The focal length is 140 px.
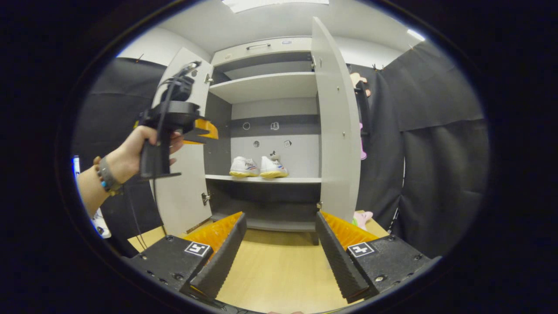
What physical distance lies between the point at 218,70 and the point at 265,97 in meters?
0.334

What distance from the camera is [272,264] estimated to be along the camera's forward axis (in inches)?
14.62

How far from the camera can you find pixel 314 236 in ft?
1.600

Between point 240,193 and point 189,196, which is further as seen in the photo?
point 240,193

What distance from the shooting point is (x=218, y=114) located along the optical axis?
0.646 metres

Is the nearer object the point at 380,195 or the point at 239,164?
the point at 239,164

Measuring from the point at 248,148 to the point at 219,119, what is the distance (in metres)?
0.247

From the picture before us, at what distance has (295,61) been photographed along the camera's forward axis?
1.786ft

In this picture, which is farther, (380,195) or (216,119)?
(380,195)

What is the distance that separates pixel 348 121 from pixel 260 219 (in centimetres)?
52.3

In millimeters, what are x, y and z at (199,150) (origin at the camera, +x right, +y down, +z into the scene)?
(-334, -47, 507)

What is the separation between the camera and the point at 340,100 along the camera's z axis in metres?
0.230

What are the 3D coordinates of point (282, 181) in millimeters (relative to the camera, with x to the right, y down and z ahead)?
(9, 85, 486)

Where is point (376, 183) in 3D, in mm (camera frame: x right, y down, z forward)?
(759, 206, 898)

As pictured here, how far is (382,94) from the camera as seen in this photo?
854 mm

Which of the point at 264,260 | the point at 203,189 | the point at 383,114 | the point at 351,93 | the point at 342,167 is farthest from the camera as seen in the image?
the point at 383,114

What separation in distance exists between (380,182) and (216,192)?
3.736 feet

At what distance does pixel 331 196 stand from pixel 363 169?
0.776 metres

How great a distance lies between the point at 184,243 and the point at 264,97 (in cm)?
80.6

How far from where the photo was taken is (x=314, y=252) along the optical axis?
0.431m

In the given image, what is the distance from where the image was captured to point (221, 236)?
9.3 centimetres

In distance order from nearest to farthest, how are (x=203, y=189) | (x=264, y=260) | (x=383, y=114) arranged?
(x=264, y=260) → (x=203, y=189) → (x=383, y=114)

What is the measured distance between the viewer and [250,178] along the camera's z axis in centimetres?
50.7
